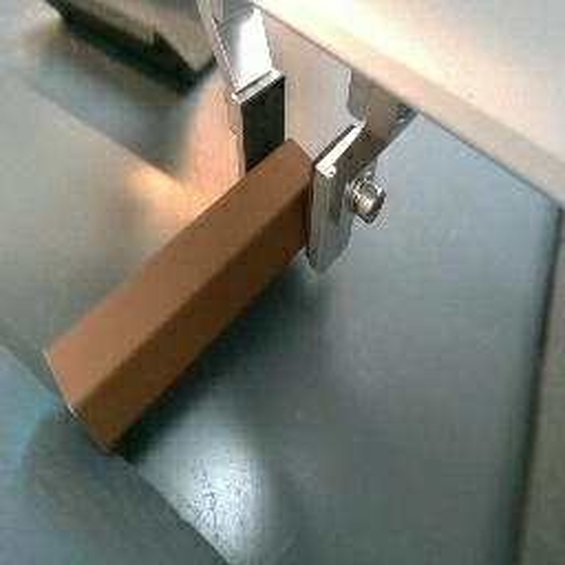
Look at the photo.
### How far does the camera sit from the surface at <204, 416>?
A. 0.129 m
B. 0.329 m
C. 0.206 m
A. 0.129 m

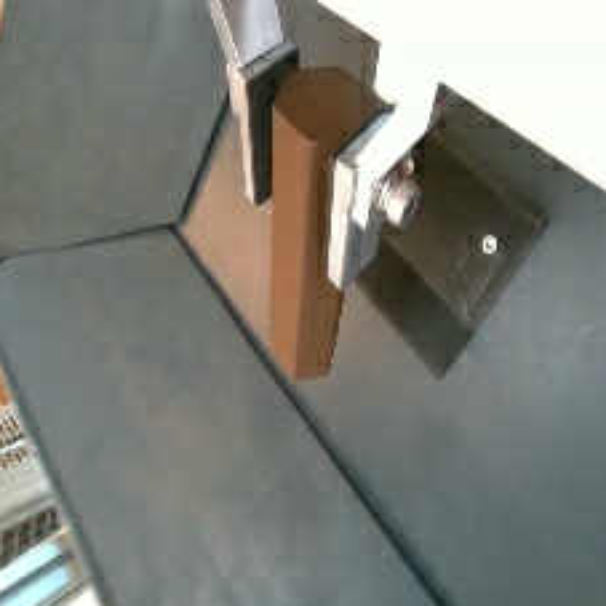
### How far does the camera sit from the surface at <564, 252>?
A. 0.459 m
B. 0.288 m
B. 0.288 m

